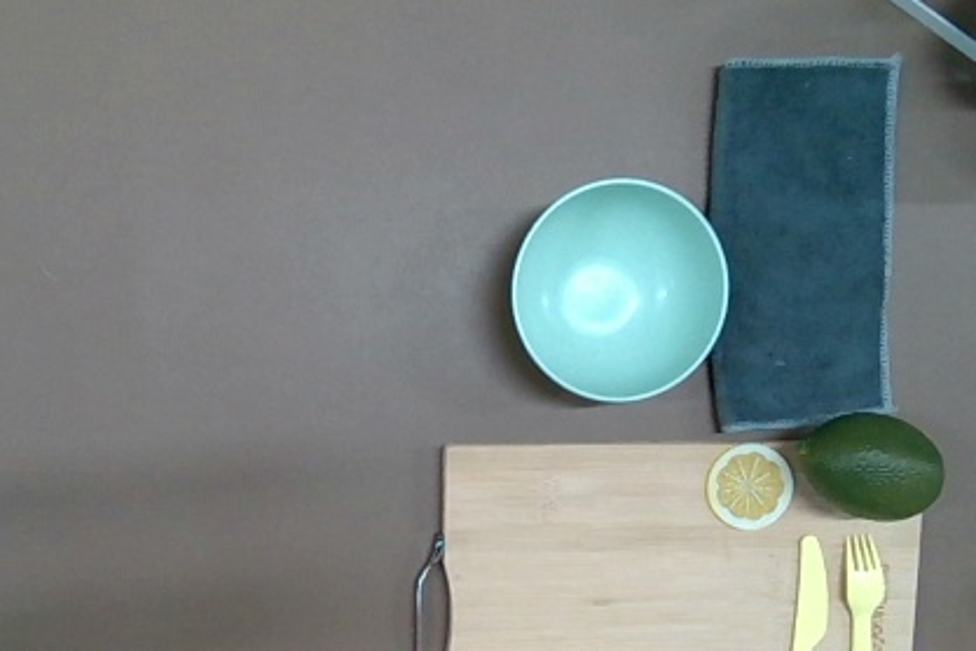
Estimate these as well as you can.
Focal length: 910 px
Which way does the lemon slice need to move, left or right, to be horizontally centred in the photo?
Answer:
left
With the lemon slice as the fixed target, is the wooden cutting board at (633, 624) moved down or up in the image?
Answer:
up
Toward the lemon slice, does the green bowl at (621, 289) need to move up or down in the image?
Answer:
down
Horizontal centring check: should the avocado move left or right, with the camera held still?
Answer:
left
With respect to the picture, does the lemon slice head down or up to reach the dark cloth at (801, 240)?
Answer:
up
